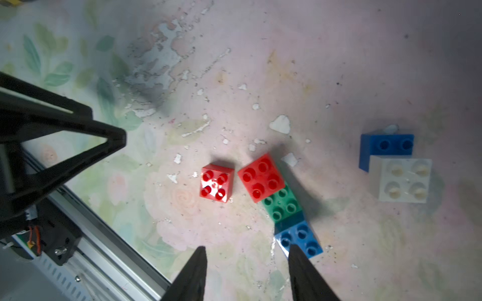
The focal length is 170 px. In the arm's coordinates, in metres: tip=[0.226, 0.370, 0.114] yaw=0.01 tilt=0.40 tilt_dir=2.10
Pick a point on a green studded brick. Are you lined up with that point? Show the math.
Green studded brick: at (282, 205)
Where the gripper would land: (258, 202)
Error right in the image ≈ 0.022 m
Error up in the image ≈ -0.004 m
Image right, in the arm's axes = (cos(yaw), sin(yaw)) = (cos(0.01), sin(0.01)) = (1.000, 0.010)
Image up, in the arm's axes = (-sin(yaw), cos(yaw)) = (-0.010, 1.000)
Move = error right × image right + error up × image up = 0.022 × (1.000, 0.010) + (-0.004) × (-0.010, 1.000) = (0.022, -0.004) m
New position = tip + move = (0.226, 0.370) + (0.022, -0.004) = (0.248, 0.366) m
Distance to move = √(0.022² + (-0.004)²) = 0.022 m
Lined up (within 0.02 m)? 0.022 ≥ 0.02, so no
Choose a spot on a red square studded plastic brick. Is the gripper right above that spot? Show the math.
Red square studded plastic brick: at (261, 179)
Where the gripper would land: (258, 202)
Error right in the image ≈ 0.003 m
Error up in the image ≈ 0.021 m
Image right, in the arm's axes = (cos(yaw), sin(yaw)) = (cos(0.01), sin(0.01)) = (1.000, 0.010)
Image up, in the arm's axes = (-sin(yaw), cos(yaw)) = (-0.010, 1.000)
Move = error right × image right + error up × image up = 0.003 × (1.000, 0.010) + 0.021 × (-0.010, 1.000) = (0.003, 0.021) m
New position = tip + move = (0.226, 0.370) + (0.003, 0.021) = (0.229, 0.391) m
Distance to move = √(0.003² + 0.021²) = 0.021 m
Lined up (within 0.02 m)? 0.021 ≥ 0.02, so no
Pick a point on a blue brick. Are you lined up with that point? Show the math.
Blue brick: at (375, 144)
Where the gripper would land: (258, 202)
Error right in the image ≈ 0.099 m
Error up in the image ≈ 0.053 m
Image right, in the arm's axes = (cos(yaw), sin(yaw)) = (cos(0.01), sin(0.01)) = (1.000, 0.010)
Image up, in the arm's axes = (-sin(yaw), cos(yaw)) = (-0.010, 1.000)
Move = error right × image right + error up × image up = 0.099 × (1.000, 0.010) + 0.053 × (-0.010, 1.000) = (0.098, 0.054) m
New position = tip + move = (0.226, 0.370) + (0.098, 0.054) = (0.324, 0.424) m
Distance to move = √(0.098² + 0.054²) = 0.112 m
Lined up (within 0.02 m)? 0.112 ≥ 0.02, so no
